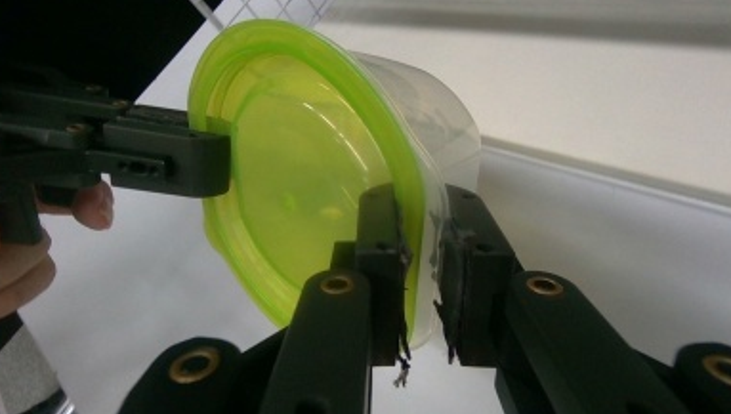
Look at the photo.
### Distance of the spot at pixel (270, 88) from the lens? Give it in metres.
0.137m

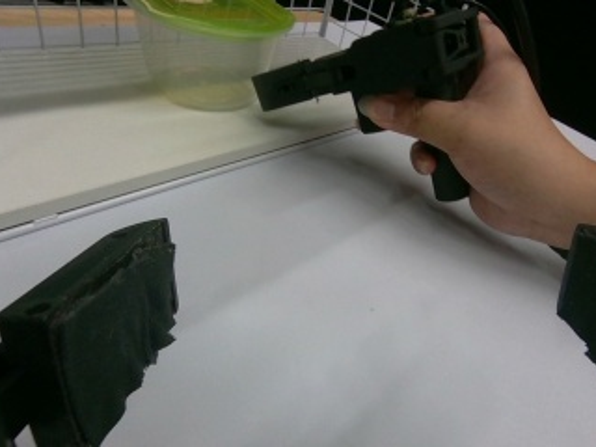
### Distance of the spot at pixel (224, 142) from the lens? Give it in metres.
0.263m

